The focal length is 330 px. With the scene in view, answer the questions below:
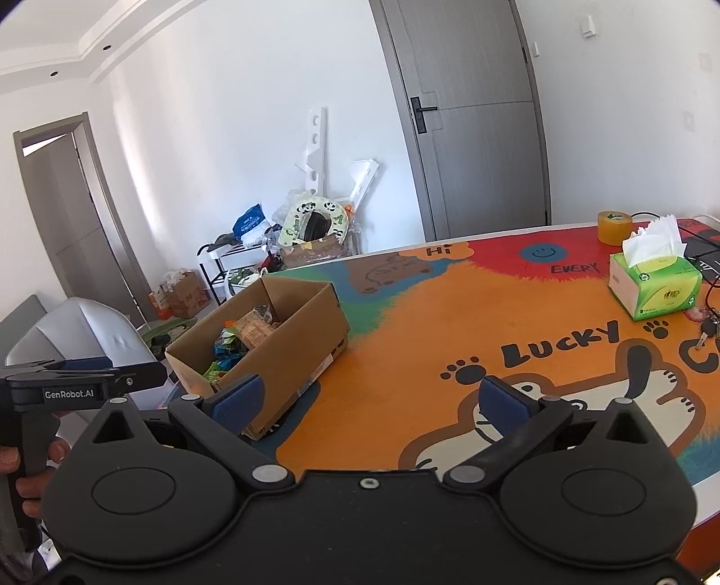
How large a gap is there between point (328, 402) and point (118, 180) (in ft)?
9.456

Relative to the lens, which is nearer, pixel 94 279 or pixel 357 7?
pixel 357 7

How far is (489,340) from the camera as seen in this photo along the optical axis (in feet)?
1.341

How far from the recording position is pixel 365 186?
1.884m

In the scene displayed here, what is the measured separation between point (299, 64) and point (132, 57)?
4.927 feet

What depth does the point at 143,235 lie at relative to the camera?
2379mm

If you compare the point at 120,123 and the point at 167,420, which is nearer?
the point at 167,420

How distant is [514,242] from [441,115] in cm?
146.9

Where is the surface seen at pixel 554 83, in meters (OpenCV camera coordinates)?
(0.950, -1.096, 1.274)

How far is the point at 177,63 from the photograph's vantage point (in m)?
1.661

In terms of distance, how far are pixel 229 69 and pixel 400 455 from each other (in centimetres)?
234.4

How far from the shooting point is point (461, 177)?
1.920m

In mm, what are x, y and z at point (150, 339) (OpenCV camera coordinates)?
(-1748, 340, 2265)

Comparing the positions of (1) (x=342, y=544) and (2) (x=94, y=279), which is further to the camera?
(2) (x=94, y=279)

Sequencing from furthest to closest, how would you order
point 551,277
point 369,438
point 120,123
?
point 120,123 > point 551,277 > point 369,438

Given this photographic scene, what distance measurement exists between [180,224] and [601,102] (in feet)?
9.187

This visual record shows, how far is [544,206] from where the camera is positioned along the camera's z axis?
6.288ft

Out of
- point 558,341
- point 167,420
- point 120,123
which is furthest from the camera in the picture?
point 120,123

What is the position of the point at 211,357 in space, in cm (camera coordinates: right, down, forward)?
(-22.3, 8.5, 43.6)

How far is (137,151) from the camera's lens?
6.679 ft

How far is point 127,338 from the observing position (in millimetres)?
811

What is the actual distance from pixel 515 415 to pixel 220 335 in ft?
1.446

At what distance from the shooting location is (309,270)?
76.4 cm
